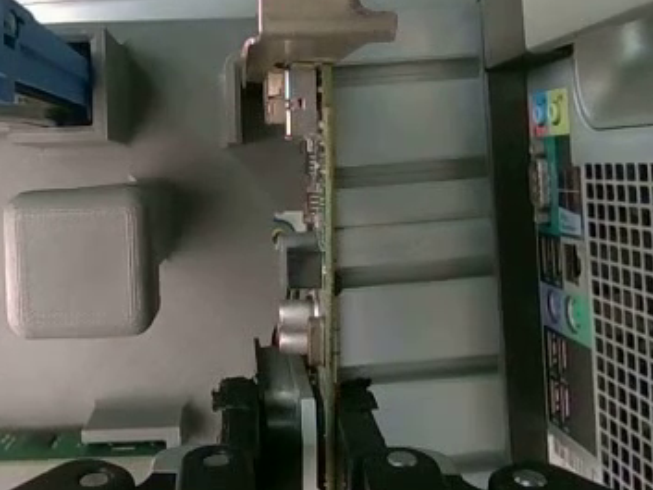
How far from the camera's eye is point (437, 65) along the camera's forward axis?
0.288 m

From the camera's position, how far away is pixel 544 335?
11.18 inches

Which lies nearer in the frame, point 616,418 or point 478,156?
point 616,418

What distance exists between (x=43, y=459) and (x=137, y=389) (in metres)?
0.044

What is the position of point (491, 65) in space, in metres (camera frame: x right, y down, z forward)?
(0.059, -0.066, 0.267)

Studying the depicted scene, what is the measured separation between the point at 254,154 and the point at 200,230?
1.41 inches

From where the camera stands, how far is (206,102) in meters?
0.275

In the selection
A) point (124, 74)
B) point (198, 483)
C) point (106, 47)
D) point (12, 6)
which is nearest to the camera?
point (198, 483)

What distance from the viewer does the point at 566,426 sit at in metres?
0.274

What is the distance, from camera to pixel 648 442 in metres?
0.219

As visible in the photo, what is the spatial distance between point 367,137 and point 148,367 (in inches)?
4.88

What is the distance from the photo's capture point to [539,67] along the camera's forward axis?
26.2 centimetres

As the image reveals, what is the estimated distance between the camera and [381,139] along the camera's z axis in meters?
0.289

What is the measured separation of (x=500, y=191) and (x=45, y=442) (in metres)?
0.193

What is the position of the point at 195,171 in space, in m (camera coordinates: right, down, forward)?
(-0.051, -0.029, 0.277)

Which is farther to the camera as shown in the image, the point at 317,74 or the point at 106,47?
the point at 106,47

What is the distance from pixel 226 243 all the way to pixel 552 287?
0.397ft

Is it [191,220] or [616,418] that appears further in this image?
[191,220]

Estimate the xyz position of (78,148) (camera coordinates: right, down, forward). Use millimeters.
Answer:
(-95, -37, 271)

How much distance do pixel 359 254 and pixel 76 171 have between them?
11.5 centimetres

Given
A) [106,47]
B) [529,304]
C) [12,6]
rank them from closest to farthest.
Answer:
[12,6], [106,47], [529,304]

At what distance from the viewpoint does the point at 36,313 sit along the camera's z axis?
13.9cm

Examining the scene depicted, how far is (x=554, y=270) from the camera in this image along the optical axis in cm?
27.0
